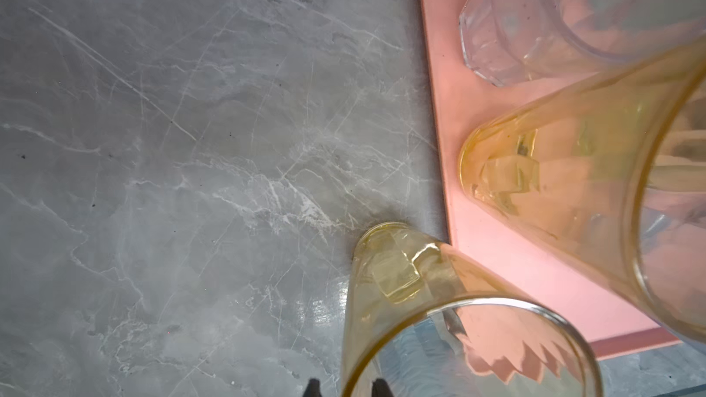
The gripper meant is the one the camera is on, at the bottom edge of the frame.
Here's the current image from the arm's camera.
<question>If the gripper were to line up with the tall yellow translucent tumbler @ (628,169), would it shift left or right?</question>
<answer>Right</answer>
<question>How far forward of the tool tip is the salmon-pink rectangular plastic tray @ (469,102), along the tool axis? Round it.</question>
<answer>About 15 cm</answer>
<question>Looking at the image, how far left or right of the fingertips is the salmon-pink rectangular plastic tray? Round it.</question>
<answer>Right by 8 cm</answer>
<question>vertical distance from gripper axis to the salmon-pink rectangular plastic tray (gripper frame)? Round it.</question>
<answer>Up by 7 cm</answer>
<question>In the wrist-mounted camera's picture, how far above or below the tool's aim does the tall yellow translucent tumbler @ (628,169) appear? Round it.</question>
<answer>Up by 7 cm</answer>
